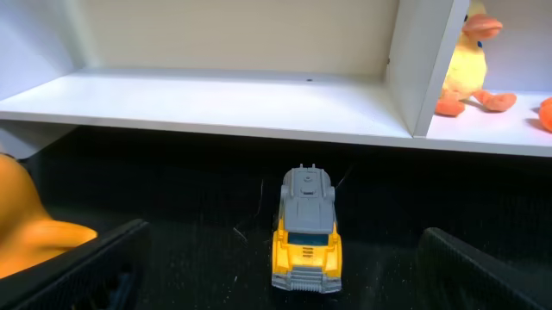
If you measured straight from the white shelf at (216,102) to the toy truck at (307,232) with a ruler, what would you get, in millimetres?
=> 216mm
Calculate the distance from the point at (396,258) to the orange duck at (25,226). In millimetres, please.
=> 307mm
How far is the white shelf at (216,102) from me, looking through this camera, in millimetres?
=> 360mm
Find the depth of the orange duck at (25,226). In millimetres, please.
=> 195mm
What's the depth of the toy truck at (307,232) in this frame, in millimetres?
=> 215mm
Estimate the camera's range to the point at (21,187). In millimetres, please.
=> 192mm
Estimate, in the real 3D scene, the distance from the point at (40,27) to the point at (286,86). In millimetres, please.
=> 395mm
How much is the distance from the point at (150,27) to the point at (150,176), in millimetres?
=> 257mm
